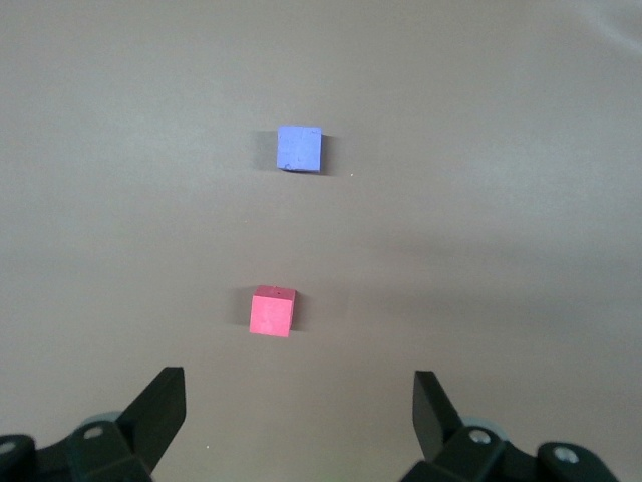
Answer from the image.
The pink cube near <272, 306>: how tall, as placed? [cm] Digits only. 5.5
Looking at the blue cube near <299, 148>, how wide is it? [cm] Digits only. 5.9
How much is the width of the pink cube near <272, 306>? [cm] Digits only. 6.2
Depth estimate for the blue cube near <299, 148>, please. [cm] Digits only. 54.7
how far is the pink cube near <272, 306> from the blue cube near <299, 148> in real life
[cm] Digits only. 23.6
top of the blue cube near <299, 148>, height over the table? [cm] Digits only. 5.8
